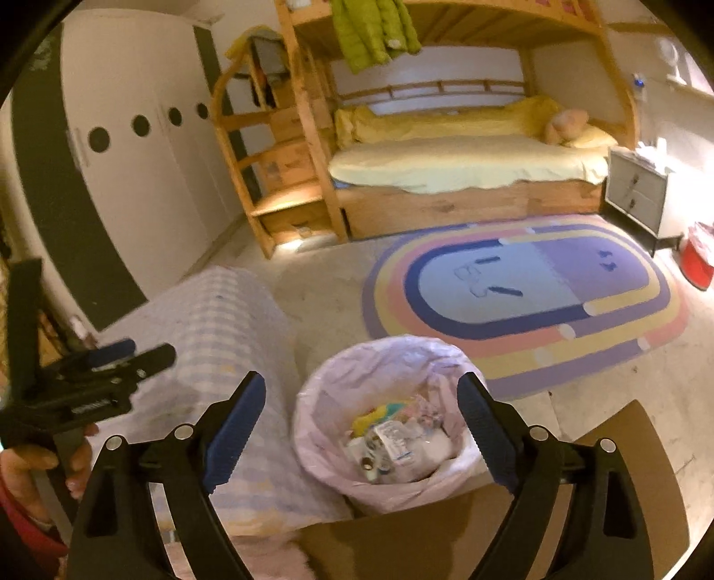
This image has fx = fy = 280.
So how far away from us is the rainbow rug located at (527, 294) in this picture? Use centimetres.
80.8 cm
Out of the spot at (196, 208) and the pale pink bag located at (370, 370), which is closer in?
the pale pink bag located at (370, 370)
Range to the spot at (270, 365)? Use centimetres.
41.4 cm
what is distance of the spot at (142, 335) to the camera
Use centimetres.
37.3 cm
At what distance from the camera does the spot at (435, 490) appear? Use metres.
0.255 m
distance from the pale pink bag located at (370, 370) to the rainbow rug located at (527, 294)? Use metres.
0.656 m
